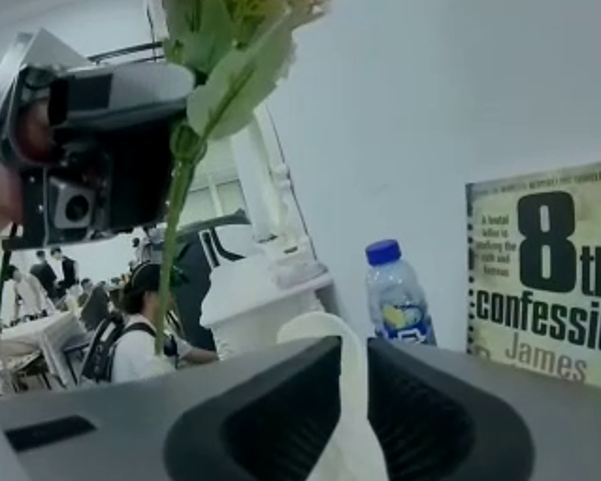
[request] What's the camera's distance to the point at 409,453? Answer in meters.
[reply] Around 0.080 m.
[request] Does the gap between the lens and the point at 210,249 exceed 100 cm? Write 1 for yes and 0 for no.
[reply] 1
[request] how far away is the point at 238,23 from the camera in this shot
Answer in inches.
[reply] The point at 238,23 sits about 4.5 in away.
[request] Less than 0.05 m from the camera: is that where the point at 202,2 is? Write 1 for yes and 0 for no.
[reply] 0
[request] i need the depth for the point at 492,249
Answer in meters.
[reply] 0.249 m, roughly.
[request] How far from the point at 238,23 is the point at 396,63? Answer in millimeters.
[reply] Just about 321 mm.
